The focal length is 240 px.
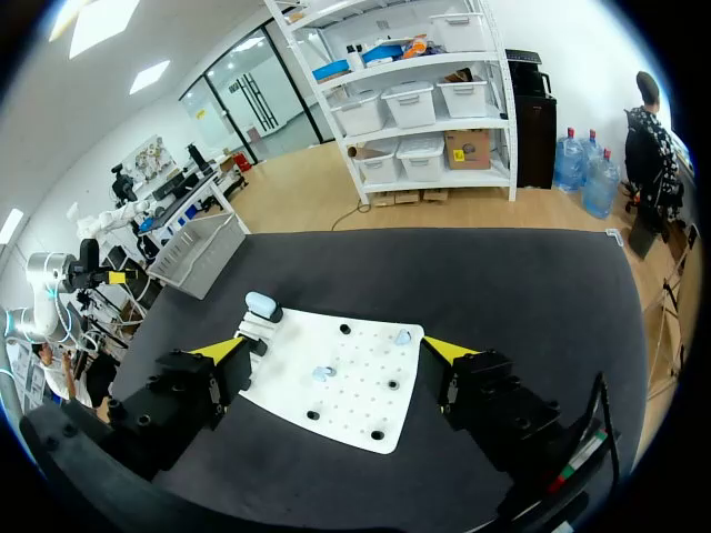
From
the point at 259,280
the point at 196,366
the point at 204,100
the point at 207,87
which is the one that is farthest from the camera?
the point at 204,100

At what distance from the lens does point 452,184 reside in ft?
4.676

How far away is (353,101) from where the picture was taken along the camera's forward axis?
48.34 inches

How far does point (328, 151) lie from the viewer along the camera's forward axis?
3.103 metres

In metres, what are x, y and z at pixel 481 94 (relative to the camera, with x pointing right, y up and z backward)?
(0.792, 0.933, -0.908)

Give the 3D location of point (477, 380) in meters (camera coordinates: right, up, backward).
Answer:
(0.043, -0.038, -0.058)

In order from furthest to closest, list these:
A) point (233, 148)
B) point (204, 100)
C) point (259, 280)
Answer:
point (233, 148), point (204, 100), point (259, 280)

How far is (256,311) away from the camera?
1.097ft

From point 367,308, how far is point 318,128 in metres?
3.745

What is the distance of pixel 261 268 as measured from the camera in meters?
0.481

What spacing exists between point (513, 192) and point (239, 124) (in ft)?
14.571

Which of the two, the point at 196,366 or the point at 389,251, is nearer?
the point at 196,366

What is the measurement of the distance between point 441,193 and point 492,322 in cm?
150.4

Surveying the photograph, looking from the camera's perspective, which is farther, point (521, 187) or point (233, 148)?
point (233, 148)

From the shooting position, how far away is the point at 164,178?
337.8 centimetres

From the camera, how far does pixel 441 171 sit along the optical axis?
56.66 inches

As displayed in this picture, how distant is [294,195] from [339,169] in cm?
58.5

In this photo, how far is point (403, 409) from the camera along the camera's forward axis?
207 millimetres

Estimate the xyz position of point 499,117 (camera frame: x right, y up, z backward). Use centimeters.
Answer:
(95.4, 86.3, -98.7)

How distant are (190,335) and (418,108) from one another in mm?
1432

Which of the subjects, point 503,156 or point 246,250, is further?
point 503,156

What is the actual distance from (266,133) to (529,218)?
414.8 cm

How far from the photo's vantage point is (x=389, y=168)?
5.048ft
